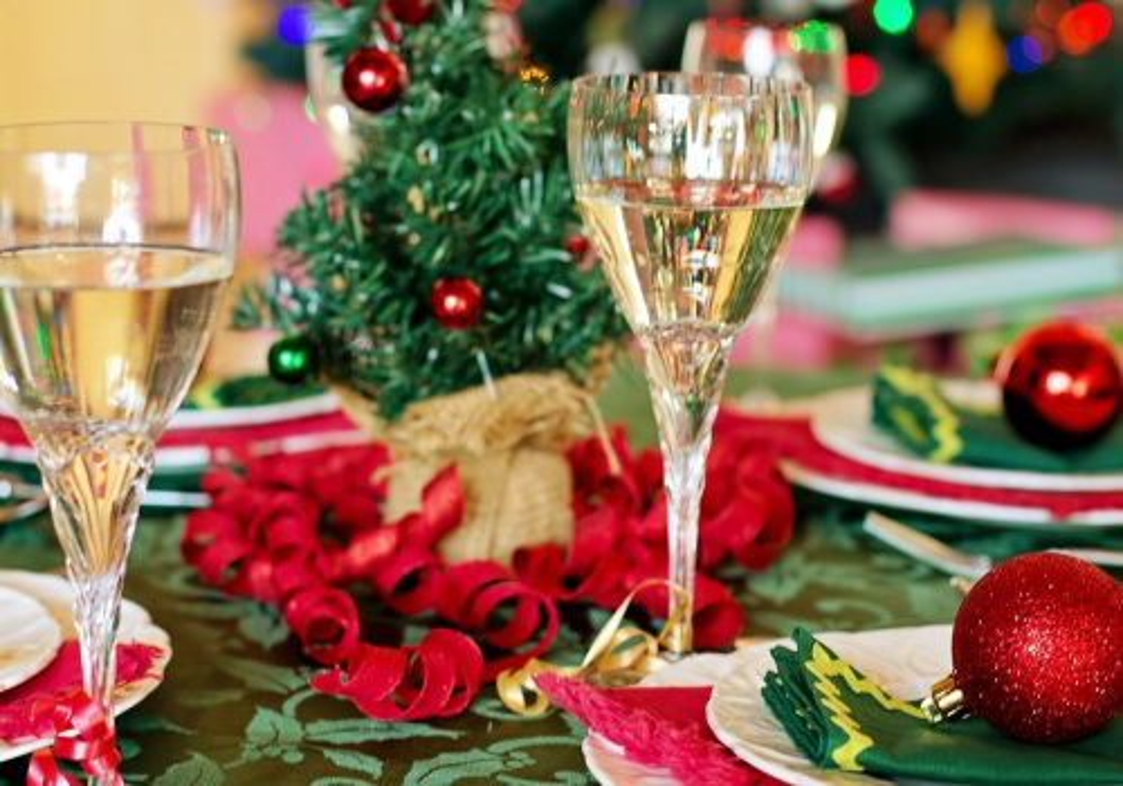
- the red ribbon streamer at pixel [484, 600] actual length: 0.223 metres.
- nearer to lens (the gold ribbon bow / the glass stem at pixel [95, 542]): The glass stem.
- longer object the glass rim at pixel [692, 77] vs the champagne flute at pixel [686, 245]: The champagne flute.
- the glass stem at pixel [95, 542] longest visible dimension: 0.102 metres.
